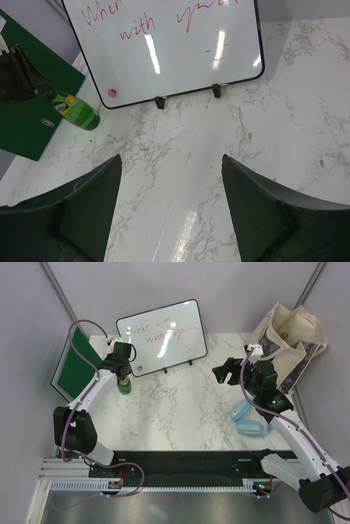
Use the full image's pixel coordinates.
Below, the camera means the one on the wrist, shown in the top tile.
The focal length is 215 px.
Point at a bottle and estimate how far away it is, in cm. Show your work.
Position in the image: (78, 112)
Edge pixels: (66, 120), (80, 99)
Apparent size = sqrt((80 - 66)**2 + (120 - 99)**2) = 25 px
True size ~ 6.4 cm
Depth = focal length * true size / apparent size = 215 * 6.4 / 25 = 55.0 cm
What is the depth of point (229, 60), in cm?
44.9
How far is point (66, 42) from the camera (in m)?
0.824
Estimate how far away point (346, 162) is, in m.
0.348
